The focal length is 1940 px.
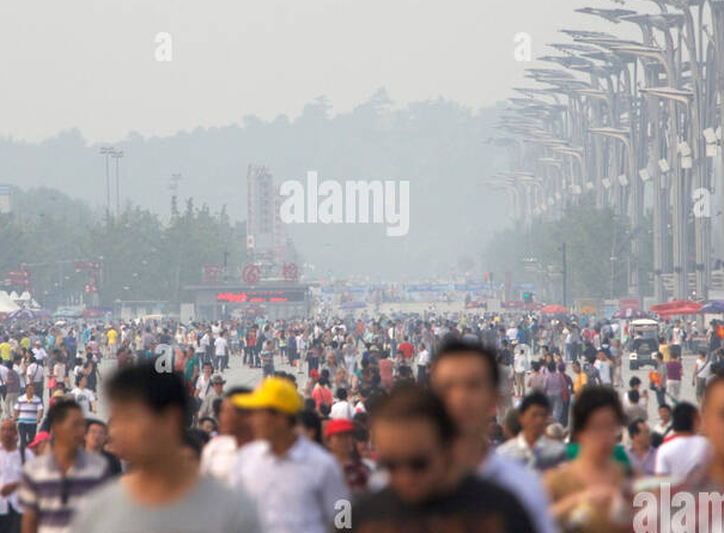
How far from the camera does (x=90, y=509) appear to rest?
4902mm

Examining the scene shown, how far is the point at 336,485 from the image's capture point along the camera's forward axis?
8.17 meters

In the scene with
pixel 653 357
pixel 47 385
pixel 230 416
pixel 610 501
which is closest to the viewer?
pixel 610 501

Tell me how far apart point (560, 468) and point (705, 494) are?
8.81 ft

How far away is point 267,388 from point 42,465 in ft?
3.91

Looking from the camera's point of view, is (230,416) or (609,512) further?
(230,416)

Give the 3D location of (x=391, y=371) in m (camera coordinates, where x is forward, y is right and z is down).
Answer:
(32.26, 0.50, 1.75)

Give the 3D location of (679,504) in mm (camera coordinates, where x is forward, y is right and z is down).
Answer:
(5295, 865, 649)

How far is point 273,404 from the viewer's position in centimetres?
826

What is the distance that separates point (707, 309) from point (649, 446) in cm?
4460

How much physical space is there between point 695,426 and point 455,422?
25.7ft

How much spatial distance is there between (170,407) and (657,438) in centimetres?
1320

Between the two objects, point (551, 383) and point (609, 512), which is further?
point (551, 383)

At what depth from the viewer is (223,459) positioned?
32.2 feet

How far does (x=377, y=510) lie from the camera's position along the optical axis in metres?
4.67

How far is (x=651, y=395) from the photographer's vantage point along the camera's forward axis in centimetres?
3875

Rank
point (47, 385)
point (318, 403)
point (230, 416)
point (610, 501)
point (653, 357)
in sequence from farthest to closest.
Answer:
1. point (653, 357)
2. point (47, 385)
3. point (318, 403)
4. point (230, 416)
5. point (610, 501)

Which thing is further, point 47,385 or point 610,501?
point 47,385

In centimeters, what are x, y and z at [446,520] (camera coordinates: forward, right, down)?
(464, 20, 61)

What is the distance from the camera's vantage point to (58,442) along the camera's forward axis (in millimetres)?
9147

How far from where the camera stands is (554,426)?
1301 centimetres

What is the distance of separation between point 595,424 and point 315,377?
24968 mm

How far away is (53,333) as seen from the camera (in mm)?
66166
